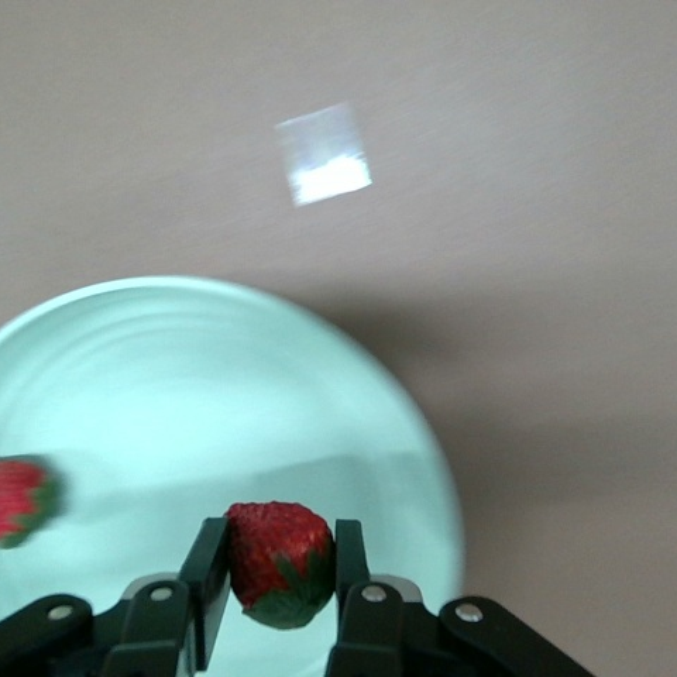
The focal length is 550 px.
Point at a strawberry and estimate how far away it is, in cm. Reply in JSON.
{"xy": [277, 562], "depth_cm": 14.2}
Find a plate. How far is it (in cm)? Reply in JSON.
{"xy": [184, 381], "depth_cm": 20.7}
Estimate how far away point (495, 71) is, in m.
0.186
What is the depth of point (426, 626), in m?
0.113
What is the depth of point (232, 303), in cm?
18.6
